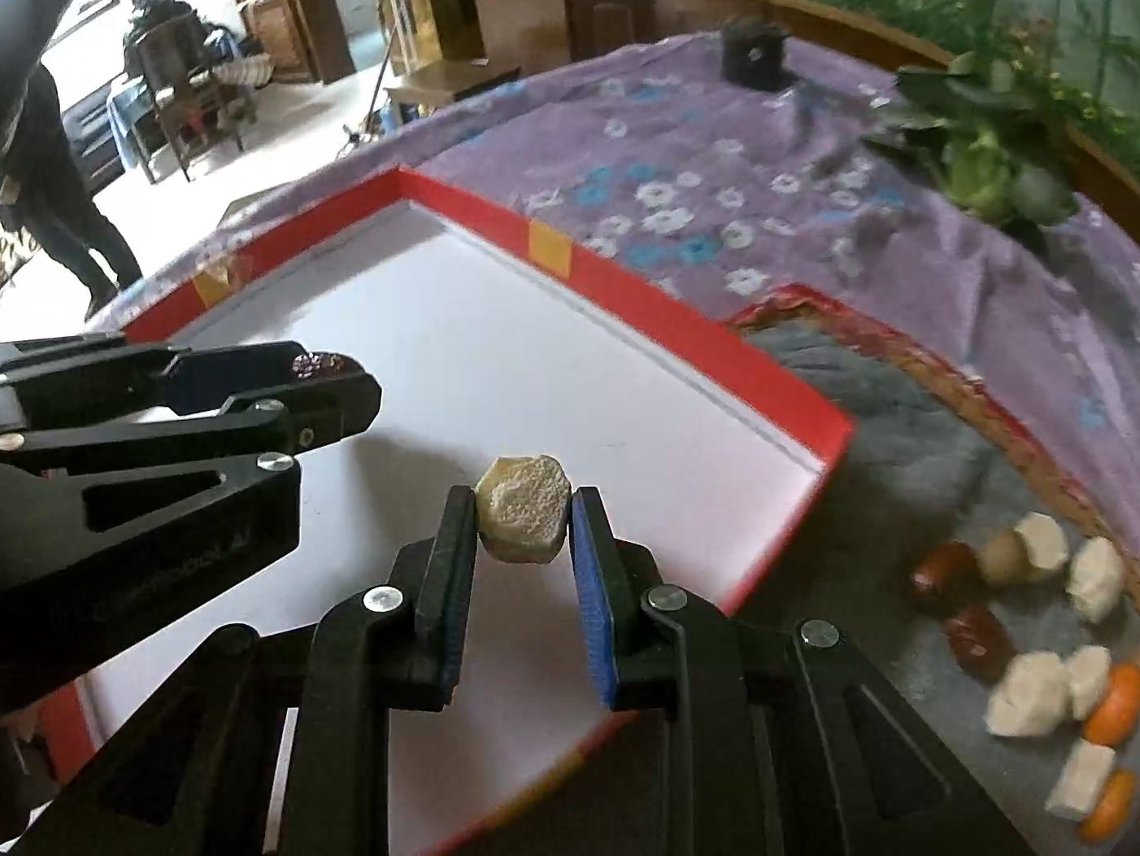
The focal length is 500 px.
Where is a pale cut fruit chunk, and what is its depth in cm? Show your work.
Location: (524, 508)
Opposite edges: (523, 456), (523, 563)
Span in pixels = 563 - 456 = 107 px
Real span ≈ 2.6 cm
Distance from the camera = focal length * real span / span in pixels = 500 * 2.6 / 107 = 12.1 cm
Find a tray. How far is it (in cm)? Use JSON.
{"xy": [672, 320], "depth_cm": 16.8}
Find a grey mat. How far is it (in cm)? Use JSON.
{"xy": [916, 450], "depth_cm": 13.8}
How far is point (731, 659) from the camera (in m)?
0.06
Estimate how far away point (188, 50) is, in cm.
189.7
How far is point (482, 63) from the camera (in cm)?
133.3
